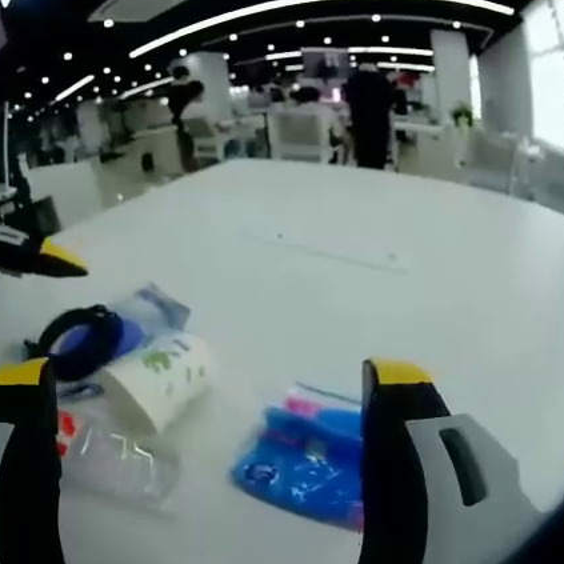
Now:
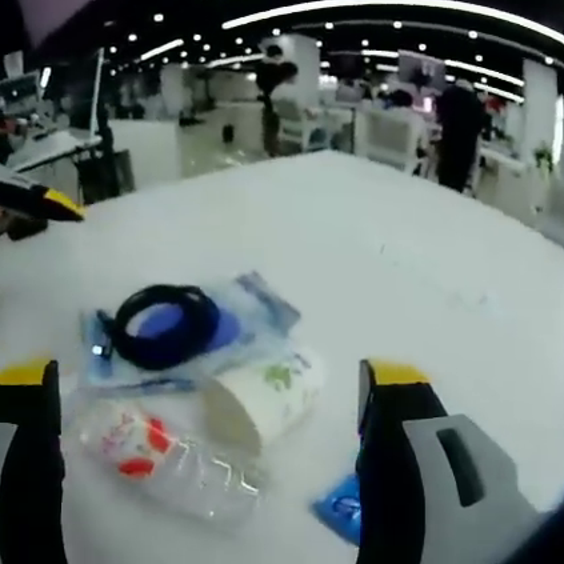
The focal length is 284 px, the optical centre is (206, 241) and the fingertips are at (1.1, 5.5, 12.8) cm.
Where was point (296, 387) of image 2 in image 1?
[176, 367]
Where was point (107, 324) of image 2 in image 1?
[32, 349]
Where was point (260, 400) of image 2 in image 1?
[143, 383]
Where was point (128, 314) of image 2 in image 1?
[51, 338]
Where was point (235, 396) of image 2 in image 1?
[122, 384]
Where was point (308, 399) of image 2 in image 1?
[194, 376]
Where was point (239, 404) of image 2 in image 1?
[126, 390]
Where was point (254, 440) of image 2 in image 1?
[145, 419]
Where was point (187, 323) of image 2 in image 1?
[95, 336]
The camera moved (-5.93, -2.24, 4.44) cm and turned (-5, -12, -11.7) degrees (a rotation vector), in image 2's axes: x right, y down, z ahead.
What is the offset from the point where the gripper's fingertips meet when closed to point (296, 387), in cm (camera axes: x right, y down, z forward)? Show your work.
Same point in image 1: (176, 367)
Lens distortion: too large to triangulate
Estimated depth ~ 16.9 cm
Right of the camera ~ 6.2 cm
Down from the camera ~ 10.0 cm
From the fingertips = (right, down, depth) - fingertips = (6.2, 10.0, 16.9) - (1.1, 5.5, 12.8) = (5.1, 4.5, 4.1) cm
Would the fingertips close on that exact spot? no
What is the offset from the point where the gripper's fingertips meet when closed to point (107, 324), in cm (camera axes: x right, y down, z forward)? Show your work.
Same point in image 1: (32, 349)
Lens distortion: too large to triangulate
Estimated depth ~ 27.4 cm
Right of the camera ~ -10.3 cm
Down from the camera ~ 8.7 cm
From the fingertips = (right, down, depth) - fingertips = (-10.3, 8.7, 27.4) - (1.1, 5.5, 12.8) = (-11.4, 3.2, 14.6) cm
Would the fingertips close on that exact spot? no
